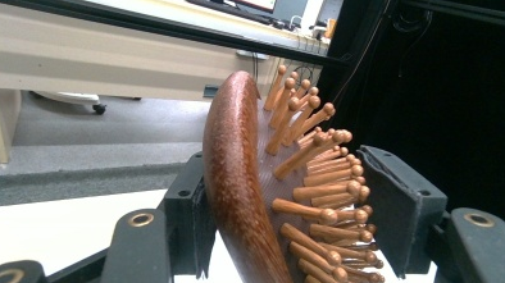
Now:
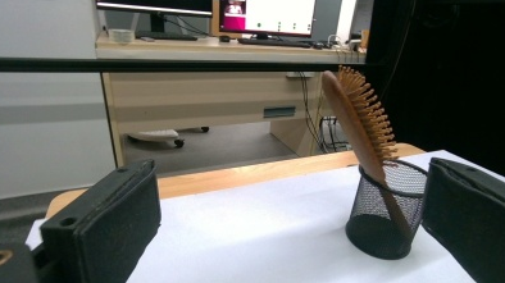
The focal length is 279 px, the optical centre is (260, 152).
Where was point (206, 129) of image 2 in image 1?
[139, 98]
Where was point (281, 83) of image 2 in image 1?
[229, 60]
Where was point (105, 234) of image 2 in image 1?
on the gripper
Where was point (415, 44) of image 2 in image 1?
[381, 45]
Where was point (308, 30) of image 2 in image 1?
[271, 4]
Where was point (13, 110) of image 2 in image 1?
out of view
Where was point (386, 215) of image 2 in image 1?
out of view
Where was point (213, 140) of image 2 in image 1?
[144, 111]
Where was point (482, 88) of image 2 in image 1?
[437, 108]
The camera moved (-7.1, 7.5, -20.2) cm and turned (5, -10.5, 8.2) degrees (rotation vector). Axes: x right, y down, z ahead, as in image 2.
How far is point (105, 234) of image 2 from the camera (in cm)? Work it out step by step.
Match in image 1: it moves with the camera, so can't triangulate
Depth by eye ~ 6.4 cm
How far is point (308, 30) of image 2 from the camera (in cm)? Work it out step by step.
Match in image 1: (271, 4)
Lens distortion: small
Without the rotation = (271, 4) rotated by (-5, 10.5, -8.2) degrees = (302, 28)
Parallax in x = 302 - 308 = -6 px, too small to triangulate
Depth by eye ~ 181.8 cm
